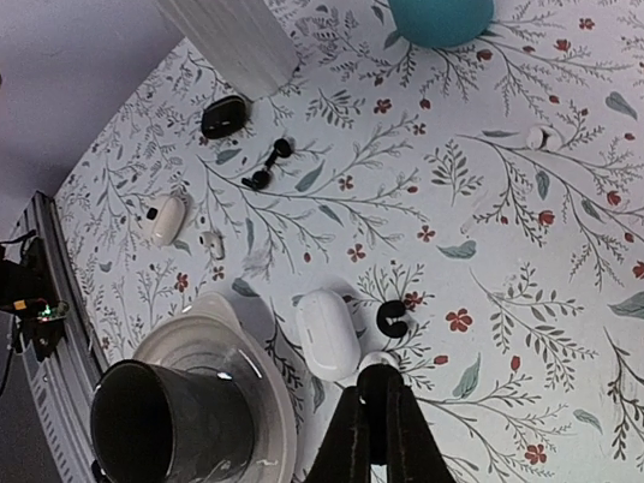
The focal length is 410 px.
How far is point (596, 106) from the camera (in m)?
0.29
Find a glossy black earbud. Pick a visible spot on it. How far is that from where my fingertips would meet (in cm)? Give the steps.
Where the fingertips would meet: pixel (378, 401), depth ≈ 9.3 cm
Glossy black earbud: pixel (393, 309), depth ≈ 26.8 cm
Forward = object depth − fingertip depth = 26.8 − 9.3 = 17.5 cm
Right of the fingertips ≈ 1.2 cm
Down from the fingertips ≈ 2.6 cm
Distance = √(forward² + right² + down²) = √(17.5² + 1.2² + 2.6²) = 17.7 cm
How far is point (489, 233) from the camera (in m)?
0.28
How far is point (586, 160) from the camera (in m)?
0.28
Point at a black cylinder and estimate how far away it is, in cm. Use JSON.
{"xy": [145, 423], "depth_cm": 23.5}
